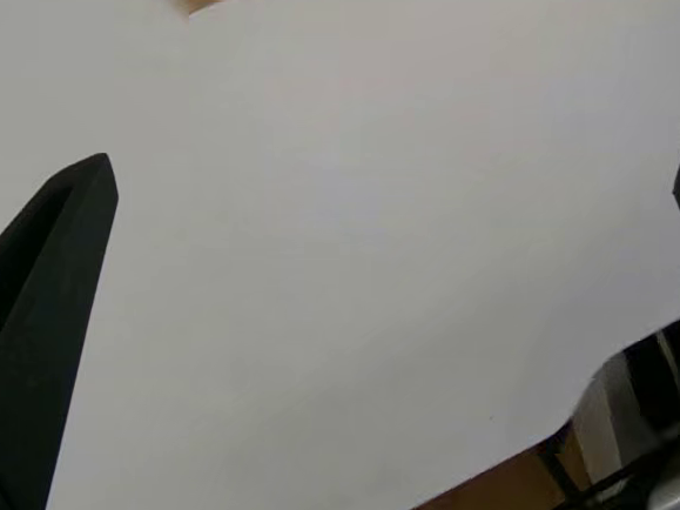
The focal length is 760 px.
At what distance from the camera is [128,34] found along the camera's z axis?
0.455 m

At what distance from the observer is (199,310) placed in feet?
1.554

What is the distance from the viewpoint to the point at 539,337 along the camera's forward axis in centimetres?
43.7

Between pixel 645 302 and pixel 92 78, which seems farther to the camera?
pixel 92 78

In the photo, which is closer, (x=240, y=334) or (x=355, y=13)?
(x=355, y=13)

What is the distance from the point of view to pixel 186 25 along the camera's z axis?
0.447 metres

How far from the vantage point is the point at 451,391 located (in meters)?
0.452

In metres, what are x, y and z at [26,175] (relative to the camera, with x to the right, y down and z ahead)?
(-0.200, -0.051, 0.482)

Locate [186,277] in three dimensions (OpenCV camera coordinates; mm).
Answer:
(-95, 14, 472)

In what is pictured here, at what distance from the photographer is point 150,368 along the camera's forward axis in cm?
48.6

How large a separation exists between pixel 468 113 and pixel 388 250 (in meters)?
0.092

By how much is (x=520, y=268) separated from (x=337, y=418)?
0.143 meters

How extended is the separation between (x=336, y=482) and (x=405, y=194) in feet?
0.599

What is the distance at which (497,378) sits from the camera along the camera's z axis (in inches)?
17.53

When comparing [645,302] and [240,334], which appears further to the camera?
[240,334]

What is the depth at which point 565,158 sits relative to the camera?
418 mm

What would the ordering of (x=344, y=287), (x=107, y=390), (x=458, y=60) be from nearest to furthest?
(x=458, y=60) → (x=344, y=287) → (x=107, y=390)

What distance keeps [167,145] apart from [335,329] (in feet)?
0.497

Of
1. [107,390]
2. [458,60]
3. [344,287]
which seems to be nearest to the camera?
[458,60]

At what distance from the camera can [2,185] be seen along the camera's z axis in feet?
1.595

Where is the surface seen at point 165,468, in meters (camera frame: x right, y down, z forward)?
(-0.112, 0.136, 0.495)

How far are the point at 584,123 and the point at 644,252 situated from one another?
0.079 m

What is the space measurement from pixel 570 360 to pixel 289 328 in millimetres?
166
